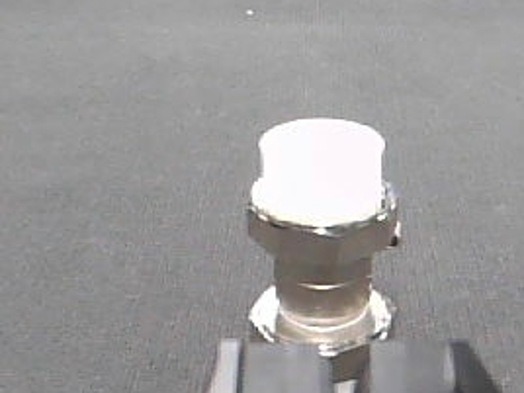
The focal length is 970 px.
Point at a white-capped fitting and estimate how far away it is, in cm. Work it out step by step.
Position in the image: (319, 180)
Endpoints: (261, 174), (382, 174)
Span in the image = 382 − 261 = 121 px
Real span ≈ 3.7 cm
Depth = focal length × real span ÷ span in the image = 970 × 3.7 ÷ 121 = 29.7 cm
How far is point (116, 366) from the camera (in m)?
0.367
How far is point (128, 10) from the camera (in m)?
0.789
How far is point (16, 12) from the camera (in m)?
0.779
